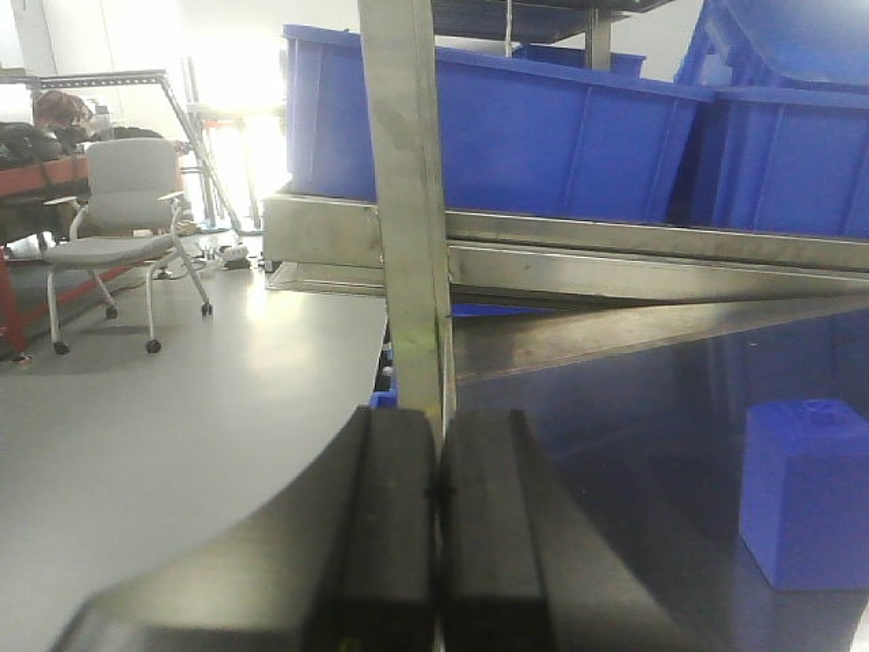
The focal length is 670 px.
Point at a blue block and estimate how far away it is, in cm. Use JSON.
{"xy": [811, 496], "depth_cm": 27.7}
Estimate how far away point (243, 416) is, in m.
2.025
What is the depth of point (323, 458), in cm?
9.8
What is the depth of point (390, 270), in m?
0.647
